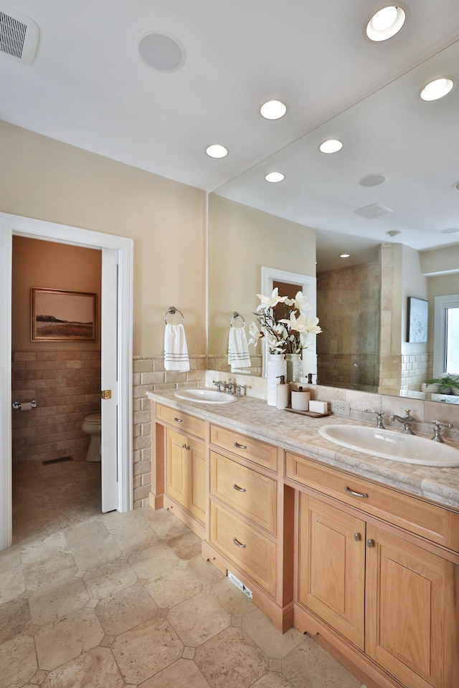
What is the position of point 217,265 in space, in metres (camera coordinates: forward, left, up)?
(2.95, 0.10, 0.69)

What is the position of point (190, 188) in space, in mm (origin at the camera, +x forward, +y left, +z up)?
(2957, 345, 1371)

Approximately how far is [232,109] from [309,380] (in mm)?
1686

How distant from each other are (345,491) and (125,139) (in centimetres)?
249

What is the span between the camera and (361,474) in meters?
1.20

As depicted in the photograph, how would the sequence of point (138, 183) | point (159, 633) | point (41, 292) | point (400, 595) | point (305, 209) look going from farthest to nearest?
point (41, 292)
point (138, 183)
point (305, 209)
point (159, 633)
point (400, 595)

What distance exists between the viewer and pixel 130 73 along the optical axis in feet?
5.64

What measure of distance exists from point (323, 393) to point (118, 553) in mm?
1617

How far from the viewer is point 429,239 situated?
161cm

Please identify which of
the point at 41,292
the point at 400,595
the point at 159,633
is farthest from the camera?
the point at 41,292

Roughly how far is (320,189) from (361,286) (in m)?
0.70

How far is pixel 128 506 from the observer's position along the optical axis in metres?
2.61

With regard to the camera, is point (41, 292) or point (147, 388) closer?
point (147, 388)

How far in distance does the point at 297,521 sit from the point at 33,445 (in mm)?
3224

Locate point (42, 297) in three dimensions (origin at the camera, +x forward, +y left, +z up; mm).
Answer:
(3684, 2055, 509)

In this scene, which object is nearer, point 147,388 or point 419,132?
point 419,132

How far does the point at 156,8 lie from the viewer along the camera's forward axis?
4.56 feet

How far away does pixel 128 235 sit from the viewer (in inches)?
103

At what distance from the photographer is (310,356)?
83.5 inches

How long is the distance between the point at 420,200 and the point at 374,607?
5.77 feet

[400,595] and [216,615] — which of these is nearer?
[400,595]

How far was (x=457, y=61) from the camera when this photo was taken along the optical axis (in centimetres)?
147

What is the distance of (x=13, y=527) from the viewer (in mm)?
2338
